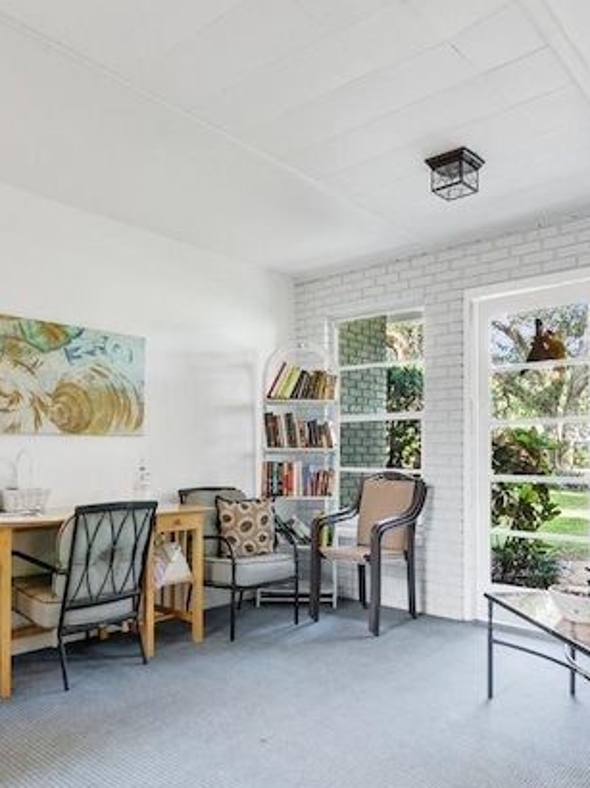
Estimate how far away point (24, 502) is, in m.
3.551
